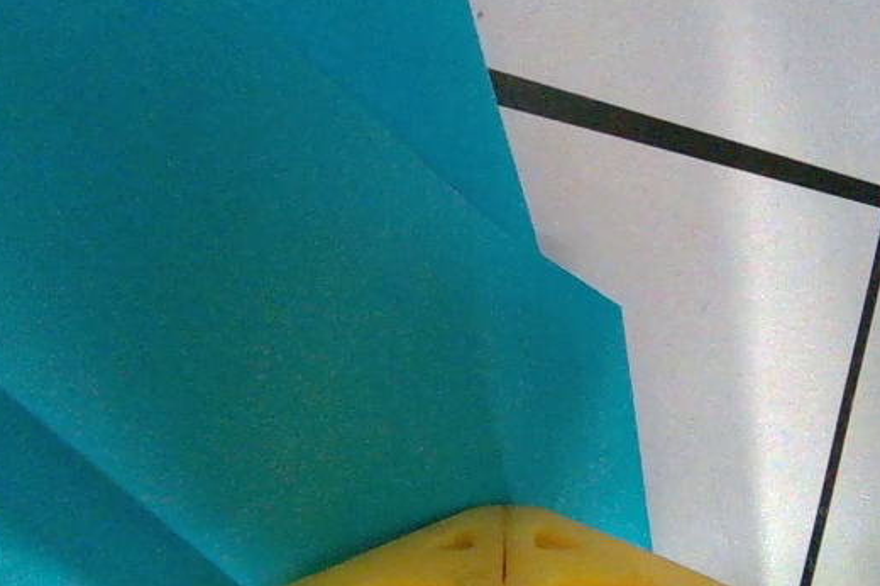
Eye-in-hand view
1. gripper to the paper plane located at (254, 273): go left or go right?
Left.
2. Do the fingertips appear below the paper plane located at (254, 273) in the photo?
Yes.
